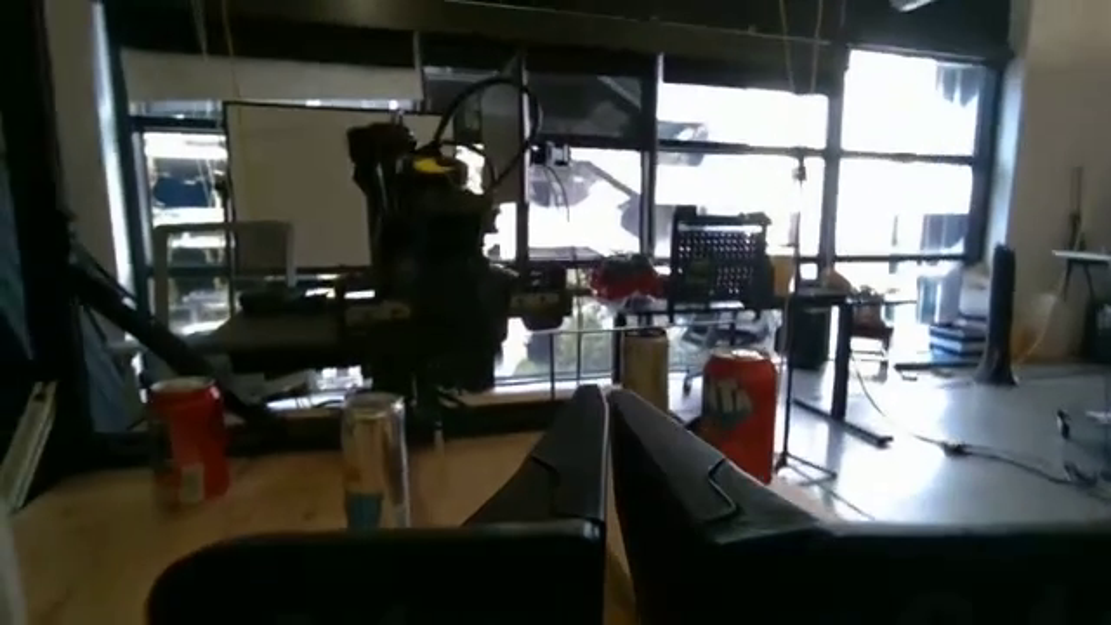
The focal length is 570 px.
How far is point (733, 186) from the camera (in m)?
3.960
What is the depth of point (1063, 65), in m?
4.491
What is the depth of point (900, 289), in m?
4.681
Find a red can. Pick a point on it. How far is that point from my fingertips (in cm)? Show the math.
Where the fingertips would meet: pixel (622, 413), depth ≈ 10.9 cm
Red can: pixel (186, 405), depth ≈ 54.4 cm
Forward = object depth − fingertip depth = 54.4 − 10.9 = 43.5 cm
Right of the fingertips ≈ -38.1 cm
Down from the fingertips ≈ 6.7 cm
Distance = √(forward² + right² + down²) = √(43.5² + (-38.1)² + 6.7²) = 58.2 cm
